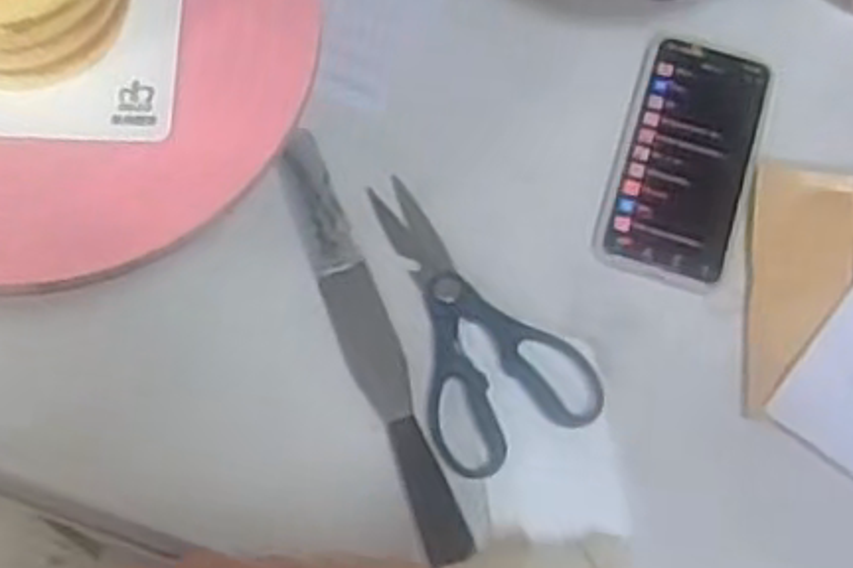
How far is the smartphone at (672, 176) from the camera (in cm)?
69.6
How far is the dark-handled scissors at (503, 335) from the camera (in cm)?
66.8
